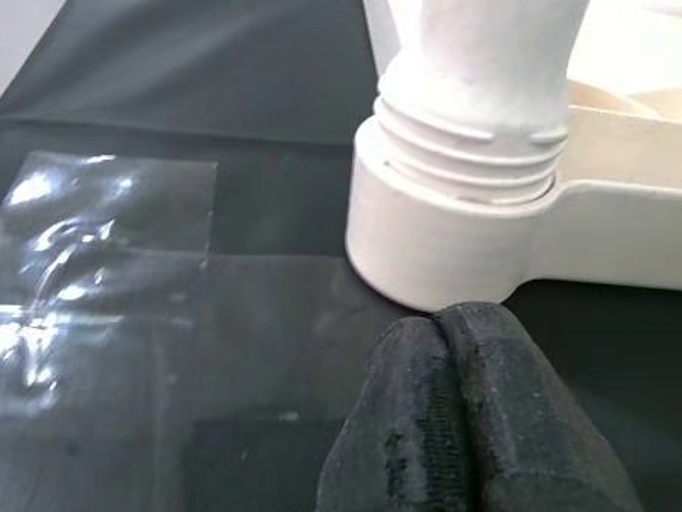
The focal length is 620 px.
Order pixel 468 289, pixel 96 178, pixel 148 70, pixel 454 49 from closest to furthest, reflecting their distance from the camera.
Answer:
pixel 454 49 < pixel 468 289 < pixel 96 178 < pixel 148 70

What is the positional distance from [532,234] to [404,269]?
36 millimetres

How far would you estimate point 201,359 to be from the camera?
0.500ft

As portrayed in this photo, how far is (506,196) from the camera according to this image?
148 millimetres

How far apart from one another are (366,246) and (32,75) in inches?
6.69

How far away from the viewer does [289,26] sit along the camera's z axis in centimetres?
33.6

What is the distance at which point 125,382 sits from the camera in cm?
14.5

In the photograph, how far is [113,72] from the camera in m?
0.268

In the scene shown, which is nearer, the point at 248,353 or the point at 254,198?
the point at 248,353

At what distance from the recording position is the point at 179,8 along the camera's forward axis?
0.332 metres

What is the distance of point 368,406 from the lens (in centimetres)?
7.0

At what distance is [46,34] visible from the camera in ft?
0.938

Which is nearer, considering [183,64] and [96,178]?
[96,178]

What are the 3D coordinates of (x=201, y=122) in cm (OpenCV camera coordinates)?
(-5.4, -5.2, 24.5)

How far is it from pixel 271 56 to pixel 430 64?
177 millimetres

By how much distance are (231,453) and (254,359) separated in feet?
0.089

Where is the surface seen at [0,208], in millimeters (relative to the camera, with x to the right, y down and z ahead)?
(-99, -14, 187)

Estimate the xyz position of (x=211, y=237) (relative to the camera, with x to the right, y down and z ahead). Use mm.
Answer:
(-39, -6, 189)

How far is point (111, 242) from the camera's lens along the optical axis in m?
0.182

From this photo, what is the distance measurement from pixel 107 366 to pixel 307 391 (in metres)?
0.047

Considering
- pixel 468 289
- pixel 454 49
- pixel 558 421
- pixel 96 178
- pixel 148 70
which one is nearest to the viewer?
pixel 558 421

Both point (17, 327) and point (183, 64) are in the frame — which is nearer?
point (17, 327)
